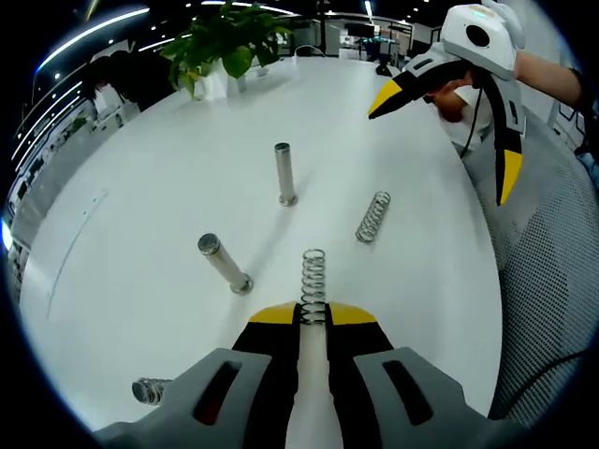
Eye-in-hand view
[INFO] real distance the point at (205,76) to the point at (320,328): 601 mm
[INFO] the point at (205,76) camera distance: 380 mm
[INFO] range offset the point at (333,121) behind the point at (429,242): 148 mm
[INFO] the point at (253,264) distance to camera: 143 mm
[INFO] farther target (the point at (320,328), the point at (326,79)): The point at (326,79)
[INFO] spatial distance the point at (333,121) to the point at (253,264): 263 mm
